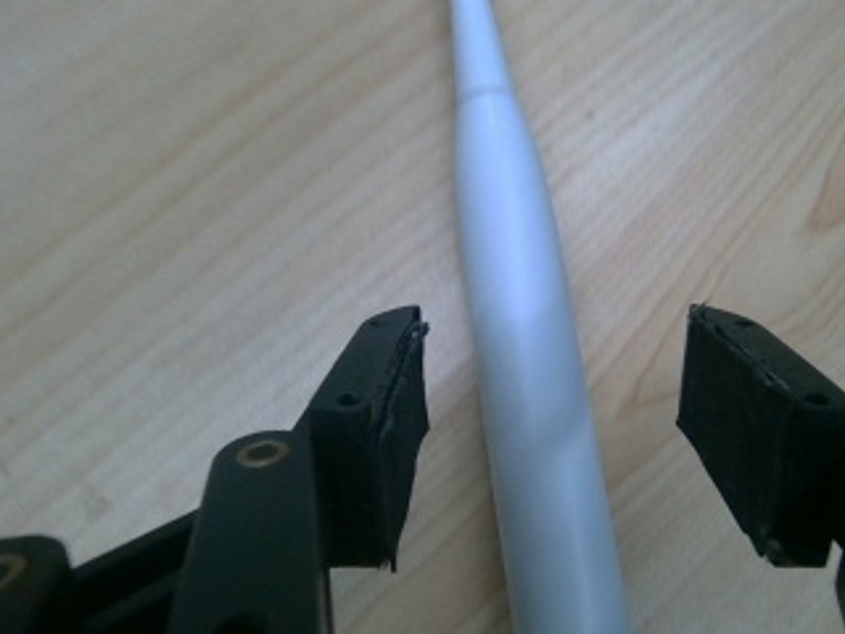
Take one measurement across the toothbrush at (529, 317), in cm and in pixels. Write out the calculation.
True size ≈ 2.3 cm
Endpoints: (474, 326), (571, 312)
Apparent size = √((571 - 474)² + (326 - 312)²) = 98 px
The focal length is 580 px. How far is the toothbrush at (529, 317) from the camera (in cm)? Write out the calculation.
Distance = focal length × true size / apparent size = 580 × 2.3 / 98 = 13.6 cm
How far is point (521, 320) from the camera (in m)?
0.13
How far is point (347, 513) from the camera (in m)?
0.07
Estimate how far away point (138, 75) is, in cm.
15.6
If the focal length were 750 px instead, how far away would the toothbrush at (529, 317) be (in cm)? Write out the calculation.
Distance = focal length × true size / apparent size = 750 × 2.3 / 98 = 17.6 cm
